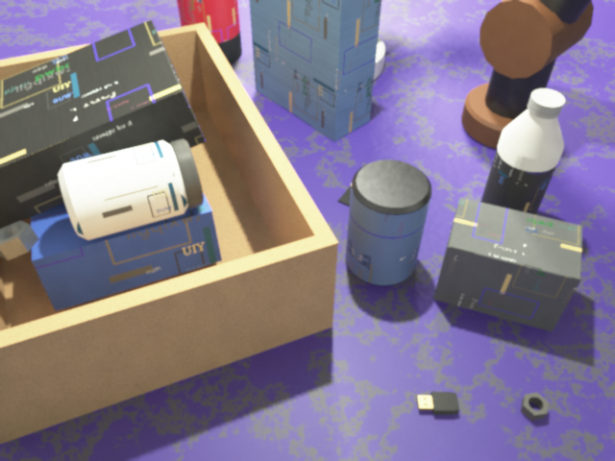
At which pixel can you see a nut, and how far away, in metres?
(16,240), 0.497 metres

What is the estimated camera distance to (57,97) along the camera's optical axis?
1.836ft

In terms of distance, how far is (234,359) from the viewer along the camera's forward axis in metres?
0.517

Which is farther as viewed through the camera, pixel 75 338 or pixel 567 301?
pixel 567 301

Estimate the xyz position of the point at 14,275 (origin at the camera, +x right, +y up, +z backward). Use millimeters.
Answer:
(-299, -46, -582)

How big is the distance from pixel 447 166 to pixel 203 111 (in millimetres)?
335

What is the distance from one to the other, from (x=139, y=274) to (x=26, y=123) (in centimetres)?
17.9

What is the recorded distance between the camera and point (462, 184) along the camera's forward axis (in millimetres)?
685

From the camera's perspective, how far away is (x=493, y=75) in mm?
709

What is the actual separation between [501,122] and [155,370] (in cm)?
50.6

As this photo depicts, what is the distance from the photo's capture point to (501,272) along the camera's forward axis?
50.9cm

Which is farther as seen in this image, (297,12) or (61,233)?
(297,12)

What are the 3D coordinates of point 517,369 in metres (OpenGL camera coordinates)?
(0.190, -0.125, -0.514)

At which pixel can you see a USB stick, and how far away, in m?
(439,403), 0.482 m

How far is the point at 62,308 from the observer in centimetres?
53.4

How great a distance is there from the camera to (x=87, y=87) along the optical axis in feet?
1.832

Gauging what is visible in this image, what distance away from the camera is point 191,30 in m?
0.697

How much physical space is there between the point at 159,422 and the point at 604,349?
407 millimetres

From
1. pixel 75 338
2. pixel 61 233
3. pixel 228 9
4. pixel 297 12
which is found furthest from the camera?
pixel 228 9
